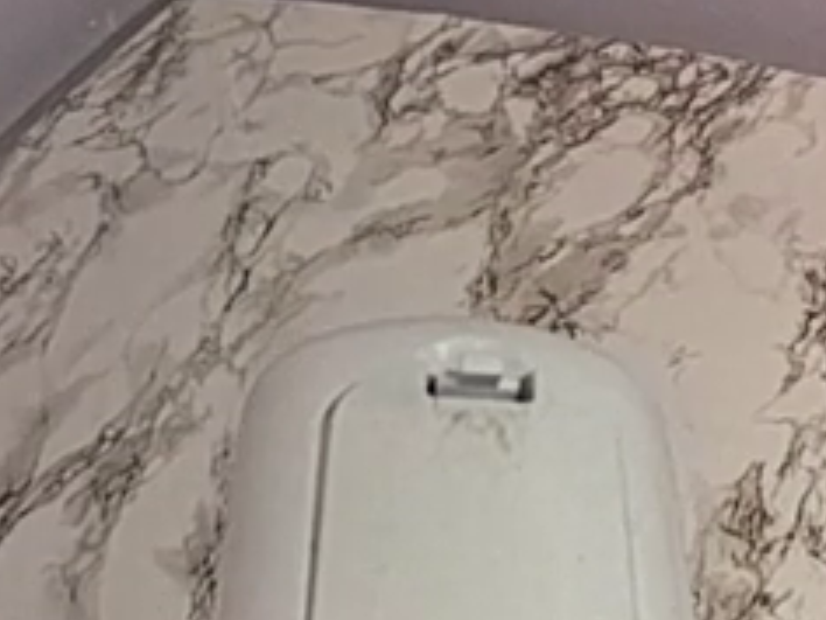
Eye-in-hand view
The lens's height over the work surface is 37 centimeters.
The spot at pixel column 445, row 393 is 29 centimeters above the work surface.
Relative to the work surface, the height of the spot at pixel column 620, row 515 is 29 centimeters.
